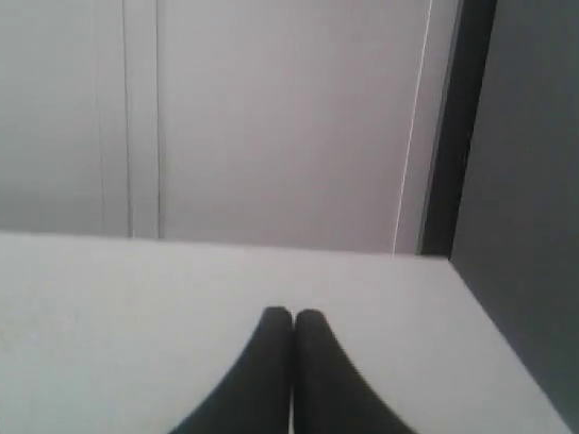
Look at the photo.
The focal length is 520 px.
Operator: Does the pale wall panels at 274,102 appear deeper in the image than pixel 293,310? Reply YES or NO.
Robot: YES.
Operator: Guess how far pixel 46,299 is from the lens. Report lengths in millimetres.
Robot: It's roughly 632 mm from the lens.
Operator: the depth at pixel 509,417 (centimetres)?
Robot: Its depth is about 45.3 cm.
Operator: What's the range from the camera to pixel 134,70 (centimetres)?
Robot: It's 101.2 cm away.
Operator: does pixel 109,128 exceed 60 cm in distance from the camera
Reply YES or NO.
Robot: YES.
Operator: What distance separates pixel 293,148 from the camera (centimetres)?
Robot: It's 106.2 cm away.
